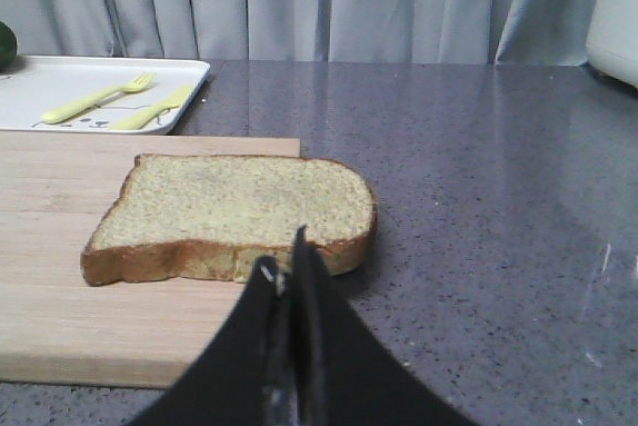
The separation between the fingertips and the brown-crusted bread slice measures 174 millimetres.
